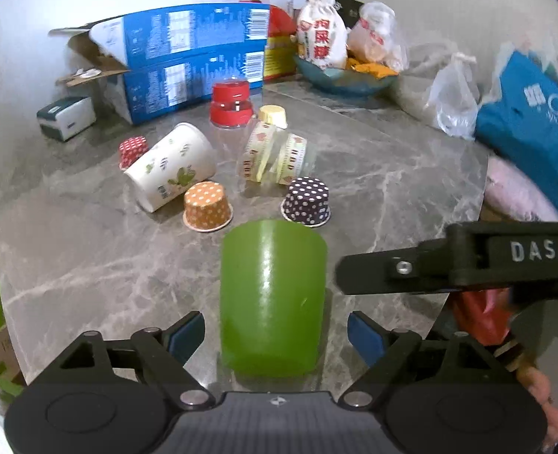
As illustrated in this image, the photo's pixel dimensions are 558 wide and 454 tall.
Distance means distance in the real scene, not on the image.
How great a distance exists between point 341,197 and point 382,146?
0.554 feet

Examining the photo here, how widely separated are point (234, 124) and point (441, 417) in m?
0.422

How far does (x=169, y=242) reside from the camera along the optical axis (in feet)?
0.784

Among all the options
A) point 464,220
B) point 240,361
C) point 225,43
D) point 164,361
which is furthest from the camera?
point 225,43

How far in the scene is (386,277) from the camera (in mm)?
110

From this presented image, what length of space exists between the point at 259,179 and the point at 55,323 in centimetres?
24.2

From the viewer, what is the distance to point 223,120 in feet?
1.298

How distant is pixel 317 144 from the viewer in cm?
38.2

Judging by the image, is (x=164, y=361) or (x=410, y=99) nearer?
(x=164, y=361)

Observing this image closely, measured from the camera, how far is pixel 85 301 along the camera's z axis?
187mm

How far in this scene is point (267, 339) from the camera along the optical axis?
126mm

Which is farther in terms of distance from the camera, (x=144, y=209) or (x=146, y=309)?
(x=144, y=209)

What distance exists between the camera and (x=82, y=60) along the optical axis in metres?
0.419

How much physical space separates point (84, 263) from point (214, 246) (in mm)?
131

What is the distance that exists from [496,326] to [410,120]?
0.532 m

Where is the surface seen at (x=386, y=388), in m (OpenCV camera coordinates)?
(0.028, 0.041, 0.059)

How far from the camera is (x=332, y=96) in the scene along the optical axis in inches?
21.65

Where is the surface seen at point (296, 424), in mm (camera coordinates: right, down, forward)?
(4, 41, 48)

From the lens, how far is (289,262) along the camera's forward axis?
14.5cm

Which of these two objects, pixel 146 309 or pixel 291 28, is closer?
pixel 146 309

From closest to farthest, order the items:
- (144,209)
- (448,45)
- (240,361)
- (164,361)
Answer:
(164,361) < (240,361) < (144,209) < (448,45)

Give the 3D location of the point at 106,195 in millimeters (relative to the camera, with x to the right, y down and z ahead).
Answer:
(-204, -42, 283)

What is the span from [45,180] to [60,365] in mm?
400
